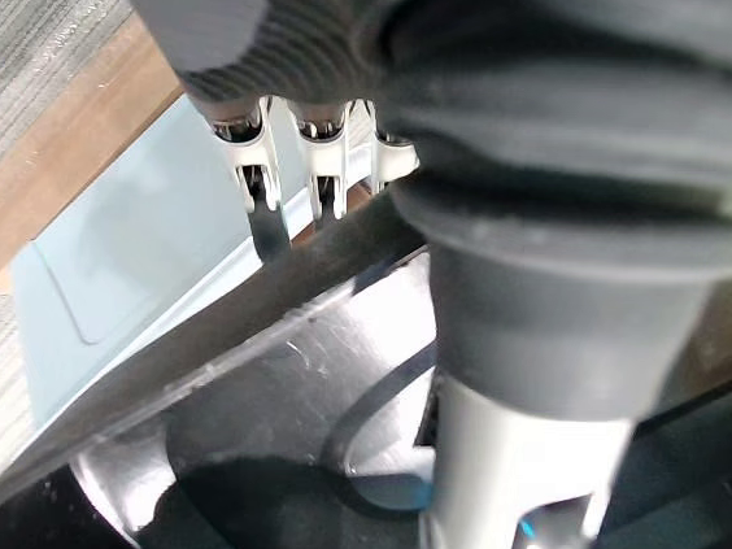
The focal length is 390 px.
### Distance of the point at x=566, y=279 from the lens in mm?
50 millimeters

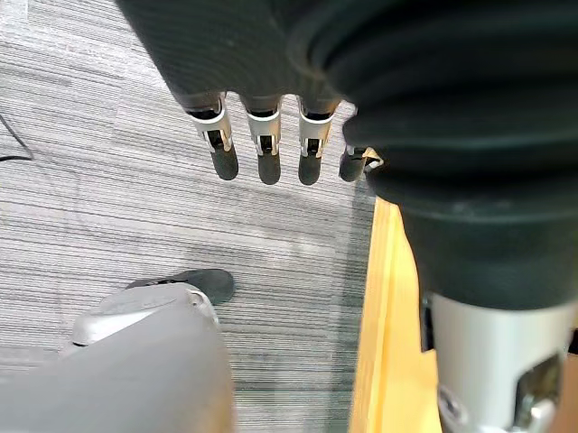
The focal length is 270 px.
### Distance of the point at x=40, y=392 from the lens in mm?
60 millimeters

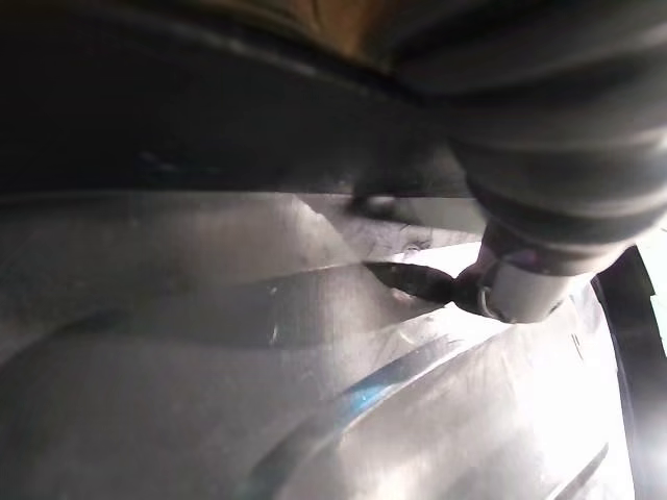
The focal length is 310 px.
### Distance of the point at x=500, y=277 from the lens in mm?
105 millimeters

